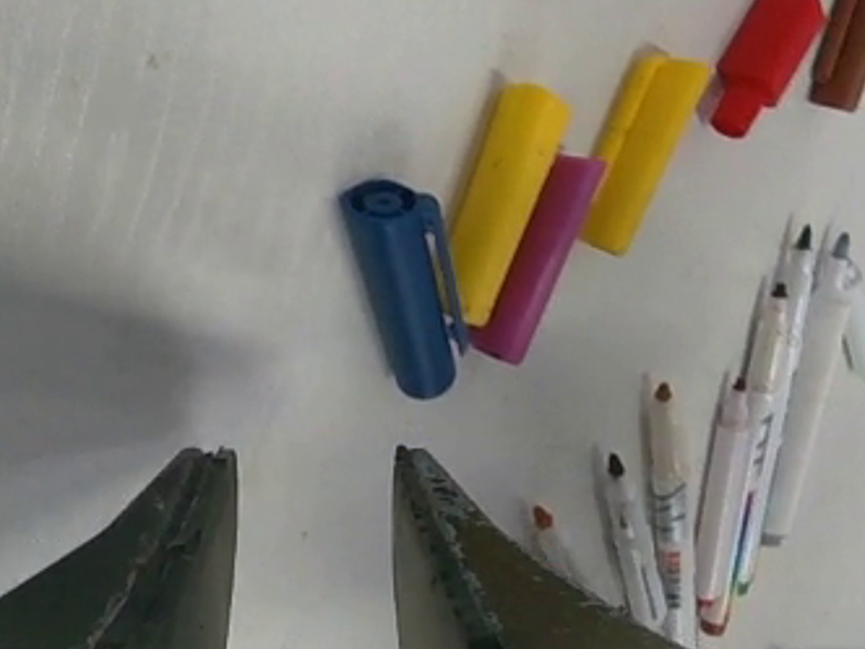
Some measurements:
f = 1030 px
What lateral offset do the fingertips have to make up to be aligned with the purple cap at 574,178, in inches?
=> The horizontal offset in the image from the tool tip to the purple cap at 574,178 is 1.9 in right.
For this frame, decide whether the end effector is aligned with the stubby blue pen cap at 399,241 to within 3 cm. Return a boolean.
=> true
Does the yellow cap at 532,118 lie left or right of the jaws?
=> To grasp the yellow cap at 532,118, the jaws have to slide right.
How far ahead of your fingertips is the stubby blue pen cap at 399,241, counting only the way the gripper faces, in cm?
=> The axial distance from the jaws to the stubby blue pen cap at 399,241 is 3.3 cm.
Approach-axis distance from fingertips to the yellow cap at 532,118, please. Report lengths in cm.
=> To be level with the yellow cap at 532,118, the gripper must still advance 5.9 cm.
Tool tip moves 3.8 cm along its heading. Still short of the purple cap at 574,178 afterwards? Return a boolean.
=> true
